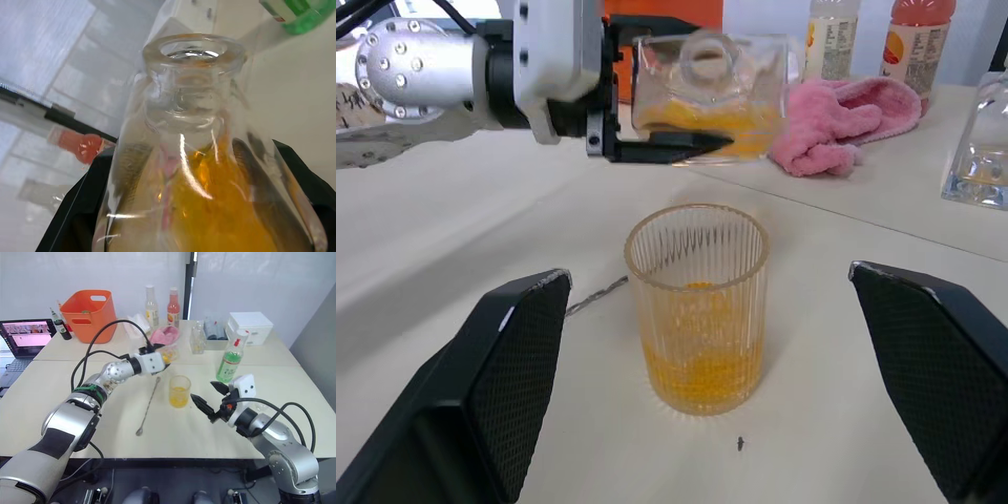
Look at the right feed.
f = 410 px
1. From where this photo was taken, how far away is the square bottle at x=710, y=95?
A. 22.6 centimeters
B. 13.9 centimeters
A.
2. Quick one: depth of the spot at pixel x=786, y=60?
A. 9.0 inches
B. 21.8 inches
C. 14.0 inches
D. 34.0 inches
A.
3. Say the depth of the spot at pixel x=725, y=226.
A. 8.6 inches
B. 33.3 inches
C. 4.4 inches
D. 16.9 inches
A.
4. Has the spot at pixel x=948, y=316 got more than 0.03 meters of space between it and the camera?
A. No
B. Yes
B.
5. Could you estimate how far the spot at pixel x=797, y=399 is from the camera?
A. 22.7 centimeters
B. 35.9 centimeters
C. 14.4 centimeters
A.
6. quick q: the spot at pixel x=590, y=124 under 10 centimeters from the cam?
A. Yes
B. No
B.
